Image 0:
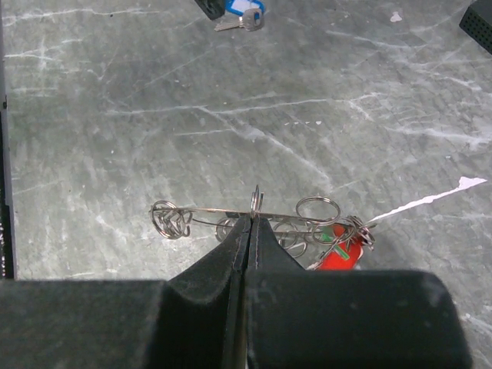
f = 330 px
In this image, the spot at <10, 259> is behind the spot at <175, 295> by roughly 303 mm.
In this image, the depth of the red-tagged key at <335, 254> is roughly 269 mm.
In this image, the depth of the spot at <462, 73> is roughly 289 mm.
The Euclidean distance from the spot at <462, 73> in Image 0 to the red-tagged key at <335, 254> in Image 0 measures 203 mm.
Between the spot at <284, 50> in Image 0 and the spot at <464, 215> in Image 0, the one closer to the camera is the spot at <464, 215> in Image 0.
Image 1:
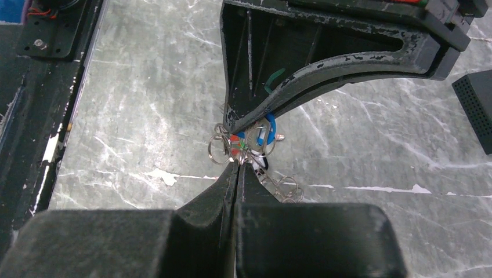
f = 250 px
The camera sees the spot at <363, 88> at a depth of 328 mm.
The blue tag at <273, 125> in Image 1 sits 150 mm from the camera.
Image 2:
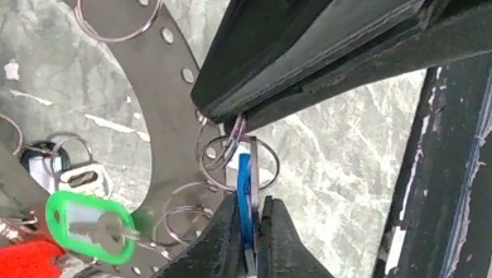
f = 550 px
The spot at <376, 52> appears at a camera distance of 103 mm.
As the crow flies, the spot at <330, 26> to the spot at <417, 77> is 305 mm.
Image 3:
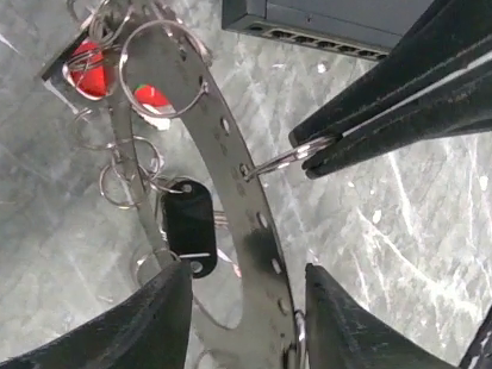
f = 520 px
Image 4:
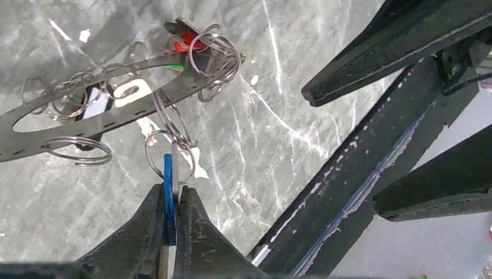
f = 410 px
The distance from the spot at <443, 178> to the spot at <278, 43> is 233 mm.
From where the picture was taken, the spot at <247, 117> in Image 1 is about 150 mm away.
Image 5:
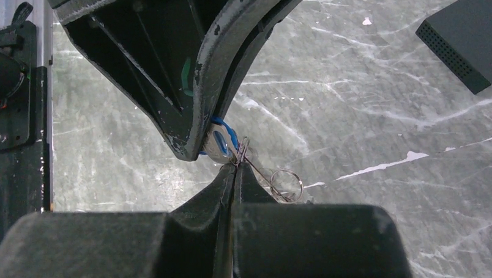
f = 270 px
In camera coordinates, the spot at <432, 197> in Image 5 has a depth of 267 mm.
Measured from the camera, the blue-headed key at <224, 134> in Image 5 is 121 mm away.
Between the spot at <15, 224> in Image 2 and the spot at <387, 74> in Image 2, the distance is 201 mm.
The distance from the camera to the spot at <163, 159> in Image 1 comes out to 294 mm.
